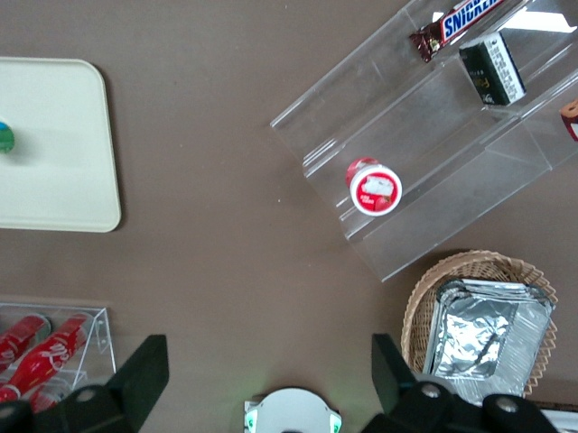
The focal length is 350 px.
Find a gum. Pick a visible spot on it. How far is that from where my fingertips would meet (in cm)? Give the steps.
Where the fingertips would meet: pixel (271, 336), depth ≈ 15.5 cm
Gum: pixel (4, 138), depth ≈ 52.9 cm
Ahead = object depth - fingertip depth = 52.9 - 15.5 = 37.4 cm
Right of the fingertips ≈ -43.3 cm
Down from the fingertips ≈ -17.4 cm
Total distance = √(ahead² + right² + down²) = √(37.4² + (-43.3)² + (-17.4)²) = 59.8 cm
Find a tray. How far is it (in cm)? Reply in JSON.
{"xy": [63, 144], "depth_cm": 54.6}
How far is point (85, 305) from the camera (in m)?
0.641
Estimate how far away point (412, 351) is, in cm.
59.7
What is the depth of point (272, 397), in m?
0.667
